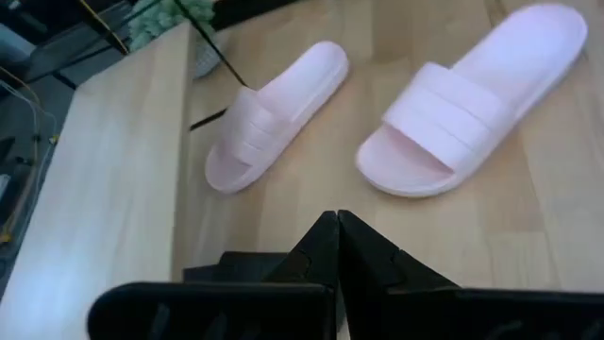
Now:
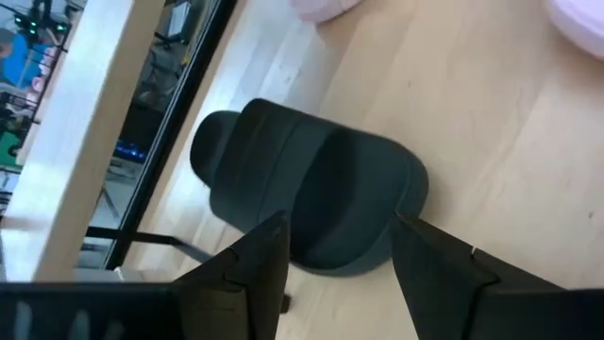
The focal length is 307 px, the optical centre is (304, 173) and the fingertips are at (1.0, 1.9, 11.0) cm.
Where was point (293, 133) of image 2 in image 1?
[263, 268]
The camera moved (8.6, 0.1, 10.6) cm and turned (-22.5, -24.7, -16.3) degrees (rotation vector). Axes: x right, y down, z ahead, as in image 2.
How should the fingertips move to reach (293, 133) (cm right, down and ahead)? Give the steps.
In image 1: (263, 268)
Lens distortion: small
With the camera's turn undone = (263, 268) rotated by (22.5, 24.7, 16.3) degrees = (390, 149)
Shift in x = 390 - 293 = 97 px
Pixels from centre = 390 - 304 = 86 px
Depth = (focal length * move right - pixels from centre * move ahead) / shift = (307 * 8.6 - 86 * 10.6) / 97 = (2640.2 - 911.6) / 97 = 1728.6 / 97 = 17.8 cm
Right of the camera = (x - centre x) * depth / focal length = (293 - 304) * 17.8 / 307 = -0.6 cm
Down from the camera = (y - centre y) * depth / focal length = (133 - 173) * 17.8 / 307 = -2.3 cm
From the fingertips = (right, down, depth) - fingertips = (-0.6, -2.3, 17.8) - (1.0, 1.9, 11.0) = (-1.6, -4.2, 6.8) cm
Would closing now pinch that exact spot? no
